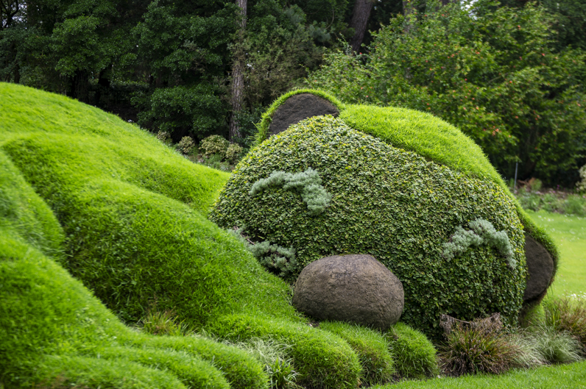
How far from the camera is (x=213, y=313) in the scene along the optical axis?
5919 mm

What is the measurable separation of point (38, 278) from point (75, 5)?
2467 cm

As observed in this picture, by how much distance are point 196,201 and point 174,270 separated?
2.49 metres

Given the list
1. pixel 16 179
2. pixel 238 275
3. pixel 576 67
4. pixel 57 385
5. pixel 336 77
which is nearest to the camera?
pixel 57 385

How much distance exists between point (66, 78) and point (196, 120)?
27.0 feet

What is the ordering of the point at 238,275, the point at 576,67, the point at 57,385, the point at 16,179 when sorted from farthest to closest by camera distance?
the point at 576,67 > the point at 238,275 > the point at 16,179 > the point at 57,385

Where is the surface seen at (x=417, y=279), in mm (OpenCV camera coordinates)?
(1552, 1065, 6947)

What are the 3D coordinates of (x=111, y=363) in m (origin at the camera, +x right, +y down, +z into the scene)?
(-1.35, 1.26, 4.04)

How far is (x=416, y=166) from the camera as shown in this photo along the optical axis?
7669 mm

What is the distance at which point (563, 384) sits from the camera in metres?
6.56

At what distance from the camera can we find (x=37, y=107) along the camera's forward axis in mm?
8258

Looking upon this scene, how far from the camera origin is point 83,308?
4.51 m

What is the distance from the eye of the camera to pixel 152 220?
6183mm

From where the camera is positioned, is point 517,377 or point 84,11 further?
point 84,11

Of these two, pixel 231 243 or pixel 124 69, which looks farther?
pixel 124 69

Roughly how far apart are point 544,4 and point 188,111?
17.1 metres

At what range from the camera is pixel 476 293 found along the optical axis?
718 centimetres

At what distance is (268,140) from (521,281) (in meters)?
4.11

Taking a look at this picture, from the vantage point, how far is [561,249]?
15.7 m

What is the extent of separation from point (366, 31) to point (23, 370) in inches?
1327

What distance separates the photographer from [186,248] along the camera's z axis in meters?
6.14

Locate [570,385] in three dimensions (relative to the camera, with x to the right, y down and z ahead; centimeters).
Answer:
(327, 227, 655)
